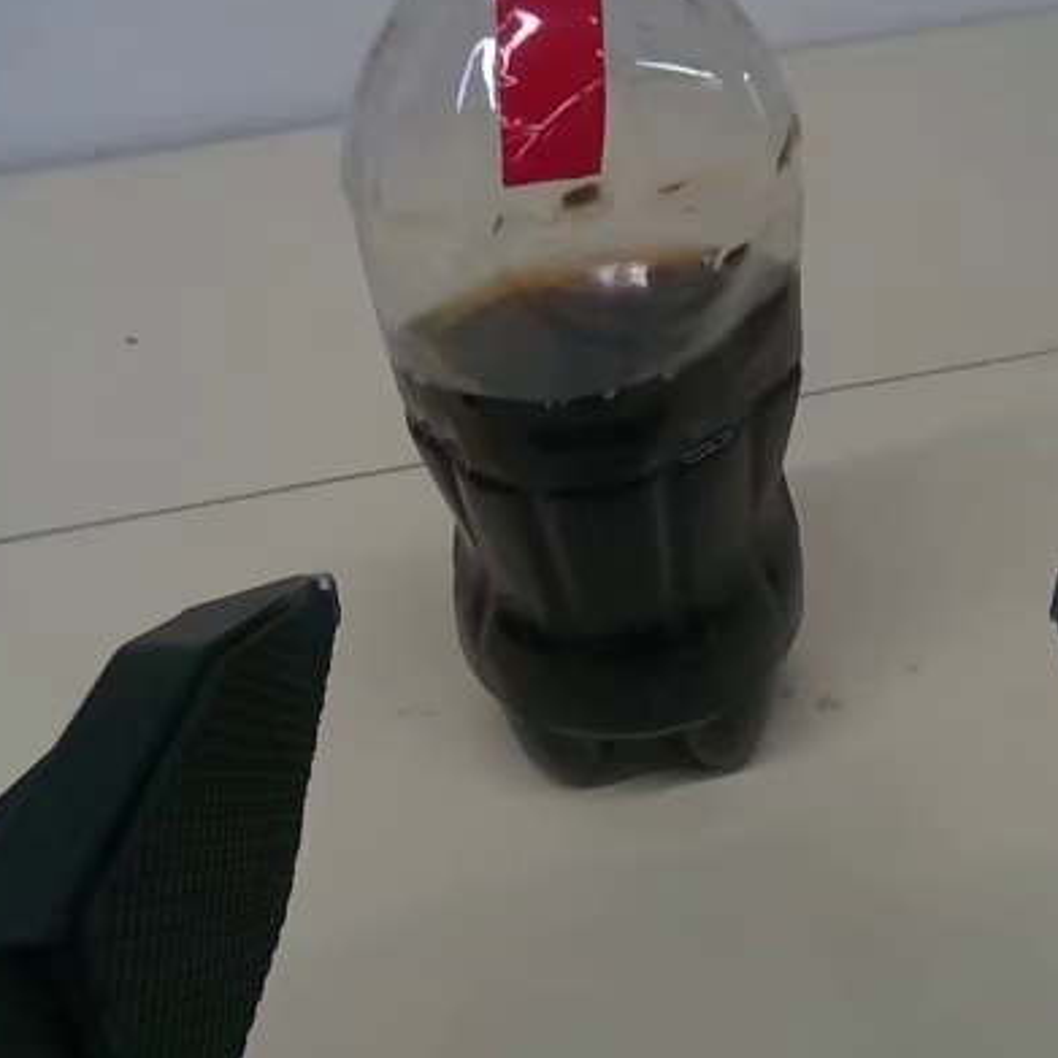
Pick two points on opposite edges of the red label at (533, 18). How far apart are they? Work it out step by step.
Physical size ≈ 1.2 cm
Endpoints: (495, 20), (600, 16)
Size in the image = √((600 - 495)² + (20 - 16)²) = 105 px
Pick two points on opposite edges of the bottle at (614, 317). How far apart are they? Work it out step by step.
Physical size ≈ 5.7 cm
Endpoints: (380, 317), (799, 317)
Size in the image = 799 - 380 = 419 px
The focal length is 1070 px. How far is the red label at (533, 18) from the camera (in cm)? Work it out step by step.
Distance = focal length × physical size / size in the image = 1070 × 1.2 / 105 = 12.2 cm
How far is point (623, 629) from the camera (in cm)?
16.5
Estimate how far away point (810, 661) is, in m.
0.22
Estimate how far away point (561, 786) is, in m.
0.20
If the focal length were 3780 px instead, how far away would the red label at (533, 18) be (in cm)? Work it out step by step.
Distance = focal length × physical size / size in the image = 3780 × 1.2 / 105 = 43.2 cm
